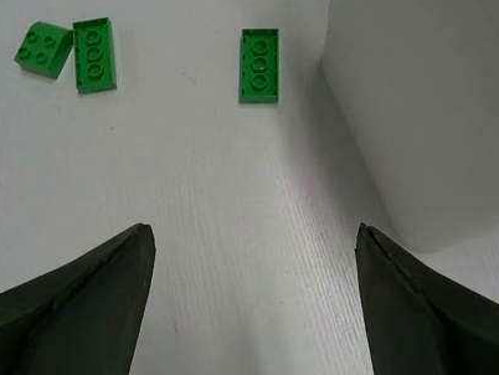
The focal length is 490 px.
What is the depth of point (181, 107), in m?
0.41
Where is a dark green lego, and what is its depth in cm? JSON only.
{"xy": [258, 83], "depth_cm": 40.9}
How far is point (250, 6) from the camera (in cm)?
43.5
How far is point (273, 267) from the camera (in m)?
0.37
